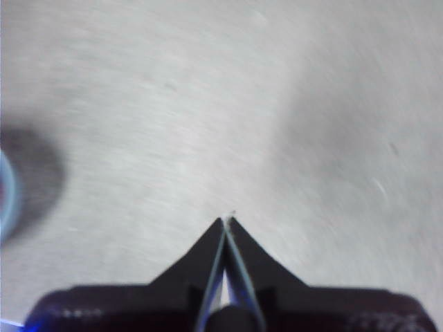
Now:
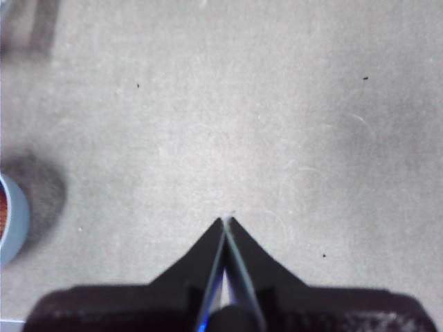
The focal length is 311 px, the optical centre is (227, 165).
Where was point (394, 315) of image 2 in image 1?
on the gripper
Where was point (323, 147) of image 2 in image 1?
[342, 204]
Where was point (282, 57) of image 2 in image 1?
[323, 101]
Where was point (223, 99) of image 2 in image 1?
[257, 129]
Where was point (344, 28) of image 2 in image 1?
[387, 91]
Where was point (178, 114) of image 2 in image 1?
[207, 131]
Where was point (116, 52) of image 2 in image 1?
[153, 42]
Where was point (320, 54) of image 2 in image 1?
[360, 110]
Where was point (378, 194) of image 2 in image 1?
[380, 262]
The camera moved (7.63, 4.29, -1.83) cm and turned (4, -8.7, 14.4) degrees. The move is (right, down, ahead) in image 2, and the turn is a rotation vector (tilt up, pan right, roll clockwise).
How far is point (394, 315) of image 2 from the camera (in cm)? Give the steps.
Match in image 1: it moves with the camera, so can't triangulate
Depth: about 5.3 cm
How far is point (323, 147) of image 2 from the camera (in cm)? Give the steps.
Match in image 1: (342, 204)
Lens distortion: small
Corrected for the turn = (342, 204) rotated by (-4, 8.7, -14.4) degrees = (410, 191)
Shift in x = 410 - 323 = 87 px
Pixels from centre = 410 - 227 = 183 px
Depth = (focal length * move right - pixels from centre * move ahead) / shift = (311 * 7.63 - 183 * (-1.83)) / 87 = (2372.93 - (-334.89)) / 87 = 2707.82 / 87 = 31.1 cm
